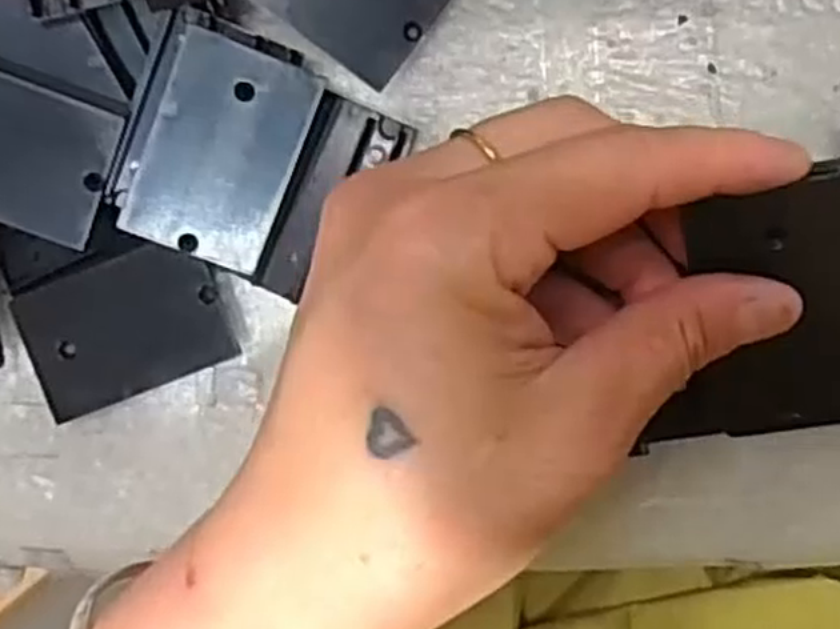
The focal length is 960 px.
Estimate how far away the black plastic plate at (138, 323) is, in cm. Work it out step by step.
Opposite edges: (30, 363), (222, 288)
Physical size ≈ 5.5 cm
Size in pixels = sqrt((222 - 30)^2 + (363 - 288)^2) = 206 px
Distance from the camera = focal length * physical size / size in pixels = 960 * 5.5 / 206 = 25.6 cm
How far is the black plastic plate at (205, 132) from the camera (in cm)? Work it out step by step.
Opposite edges: (253, 44), (175, 250)
Physical size ≈ 5.6 cm
Size in pixels = sqrt((253 - 175)^2 + (250 - 44)^2) = 220 px
Distance from the camera = focal length * physical size / size in pixels = 960 * 5.6 / 220 = 24.4 cm
